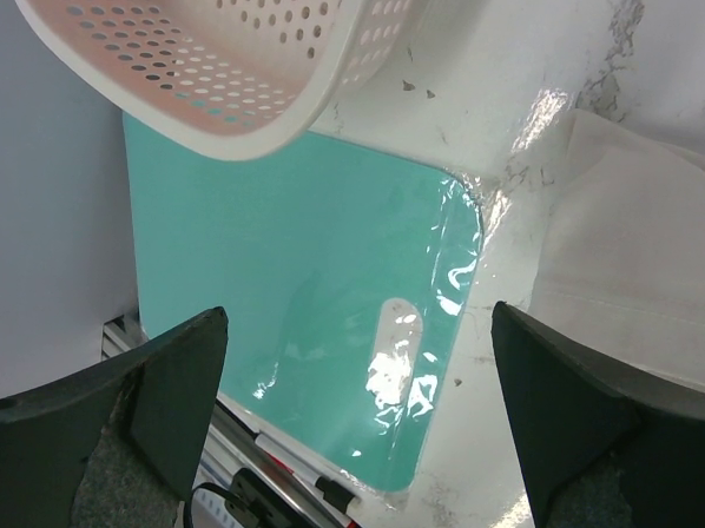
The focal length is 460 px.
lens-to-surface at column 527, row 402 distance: 11.7 centimetres
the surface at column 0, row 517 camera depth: 6.2 centimetres
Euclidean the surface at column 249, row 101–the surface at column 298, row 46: 4.7 centimetres
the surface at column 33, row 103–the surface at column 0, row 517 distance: 34.6 centimetres
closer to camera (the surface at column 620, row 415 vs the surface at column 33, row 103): The surface at column 620, row 415
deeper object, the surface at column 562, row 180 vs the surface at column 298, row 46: The surface at column 298, row 46
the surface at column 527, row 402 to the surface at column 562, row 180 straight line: 13.4 centimetres
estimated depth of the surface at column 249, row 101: 24.9 centimetres
